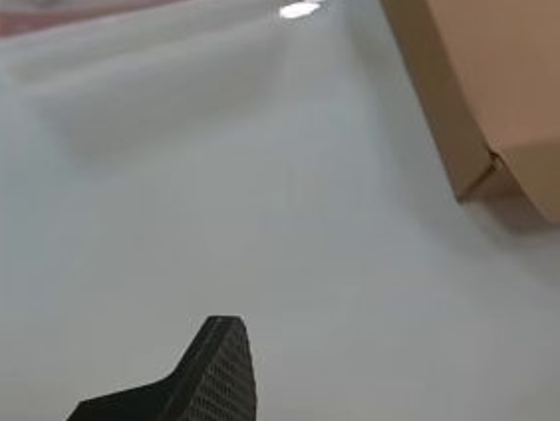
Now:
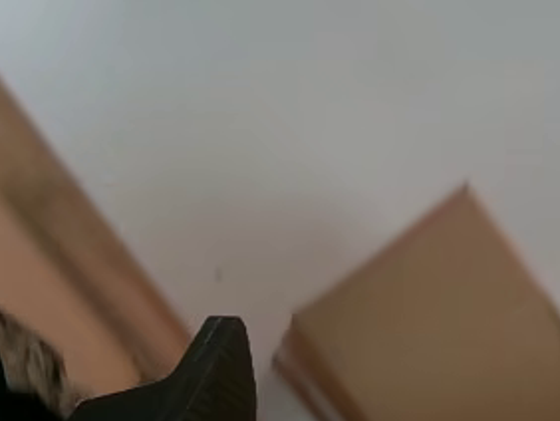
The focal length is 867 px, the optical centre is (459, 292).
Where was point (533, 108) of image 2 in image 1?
[334, 359]
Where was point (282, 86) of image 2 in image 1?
[59, 323]
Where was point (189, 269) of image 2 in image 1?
out of view
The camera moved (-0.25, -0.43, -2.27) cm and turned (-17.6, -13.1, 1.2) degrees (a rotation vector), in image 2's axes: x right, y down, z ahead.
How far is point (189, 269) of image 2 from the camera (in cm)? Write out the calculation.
Same point in image 1: out of view, so can't triangulate
Depth by eye ≈ 42.1 cm
